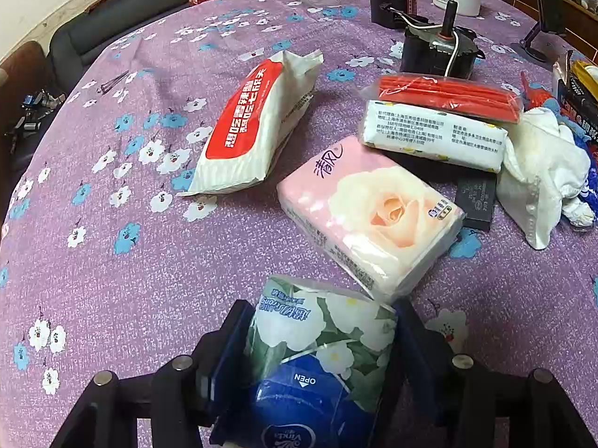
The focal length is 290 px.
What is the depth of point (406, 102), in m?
0.133
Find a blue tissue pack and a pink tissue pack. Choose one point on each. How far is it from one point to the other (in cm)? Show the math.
Blue tissue pack: pixel (301, 414), depth ≈ 8.1 cm
Pink tissue pack: pixel (360, 207), depth ≈ 12.5 cm
Offset in the image plane ≈ 7.5 cm
Depth offset = 12.5 − 8.1 = 4.4 cm
Total distance = √(offset in the image plane² + depth offset²) = √(7.5² + 4.4²) = 8.7 cm
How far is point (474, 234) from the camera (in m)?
0.141
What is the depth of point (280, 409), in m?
0.082
